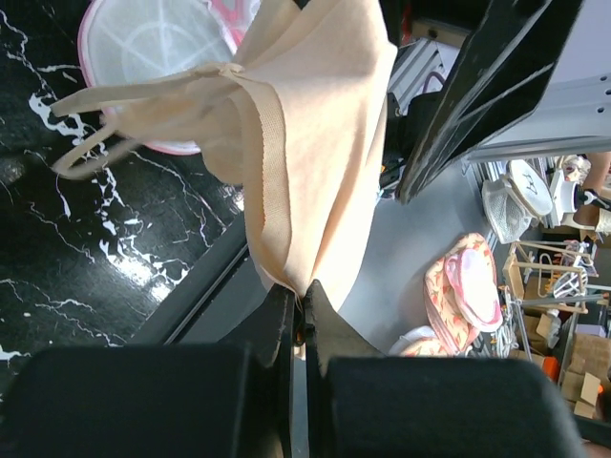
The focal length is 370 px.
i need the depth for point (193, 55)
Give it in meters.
Its depth is about 0.376 metres.
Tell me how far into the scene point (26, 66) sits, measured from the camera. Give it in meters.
0.288 metres.
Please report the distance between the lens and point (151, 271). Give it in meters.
Roughly 0.363 metres from the viewpoint.
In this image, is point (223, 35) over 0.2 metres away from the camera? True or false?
True.
